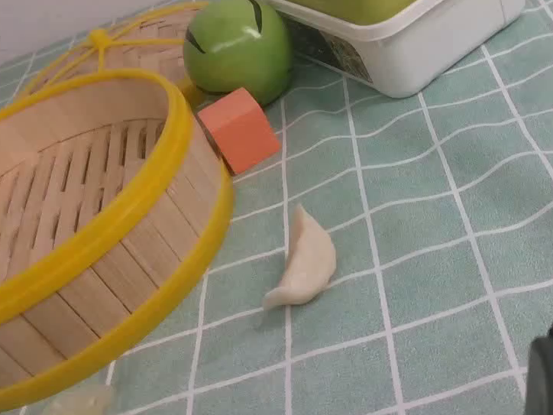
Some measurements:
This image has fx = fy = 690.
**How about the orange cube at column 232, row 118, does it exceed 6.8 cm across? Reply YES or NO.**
NO

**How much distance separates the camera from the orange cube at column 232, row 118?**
Around 427 mm

